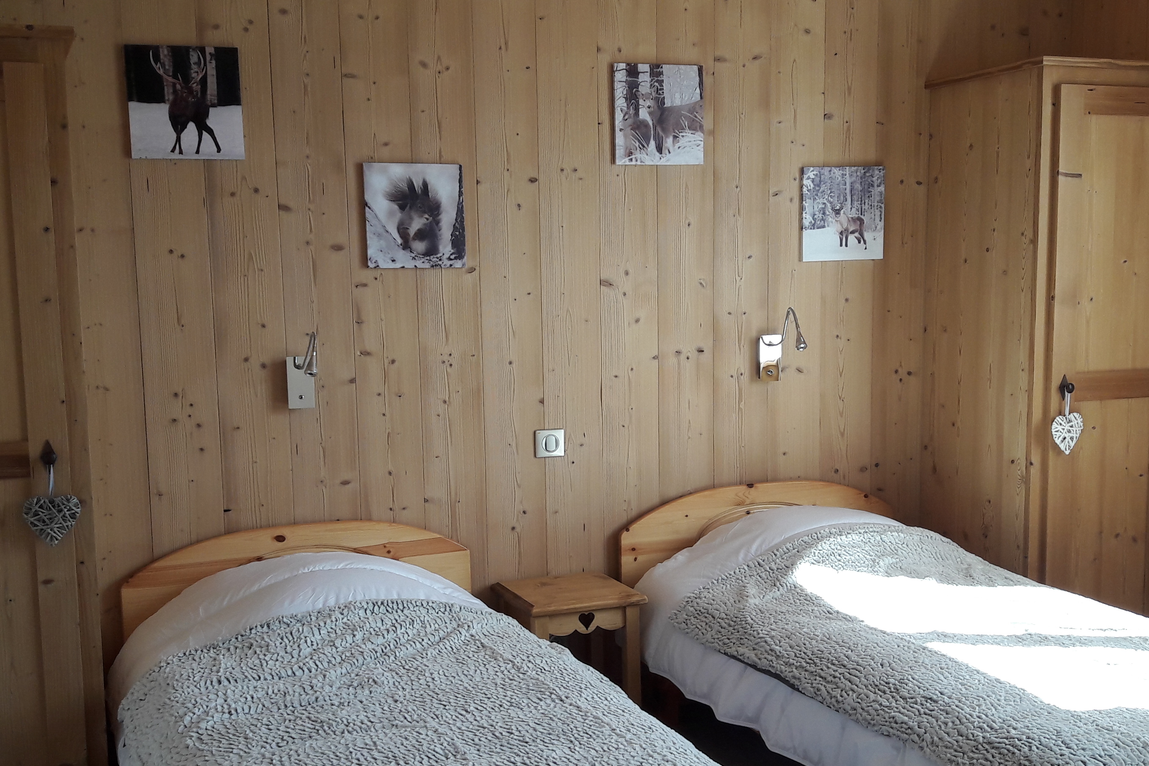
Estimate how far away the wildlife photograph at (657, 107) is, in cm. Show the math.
Edge pixels: (657, 63), (657, 164)
Actual size ≈ 29.7 cm
Size in the image = 164 − 63 = 101 px
Focal length ≈ 1410 px
Distance from the camera = focal length × actual size / size in the image = 1410 × 29.7 / 101 = 414.6 cm
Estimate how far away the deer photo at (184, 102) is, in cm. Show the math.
Edge pixels: (127, 101), (241, 101)
Actual size ≈ 29.6 cm
Size in the image = 241 − 127 = 114 px
Distance from the camera = focal length × actual size / size in the image = 1410 × 29.6 / 114 = 366.1 cm
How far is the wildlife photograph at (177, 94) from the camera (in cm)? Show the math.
Edge pixels: (127, 101), (240, 101)
Actual size ≈ 29.5 cm
Size in the image = 240 − 127 = 113 px
Distance from the camera = focal length × actual size / size in the image = 1410 × 29.5 / 113 = 368.1 cm
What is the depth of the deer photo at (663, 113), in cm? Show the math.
Edge pixels: (658, 64), (658, 164)
Actual size ≈ 29.7 cm
Size in the image = 164 − 64 = 100 px
Distance from the camera = focal length × actual size / size in the image = 1410 × 29.7 / 100 = 418.8 cm
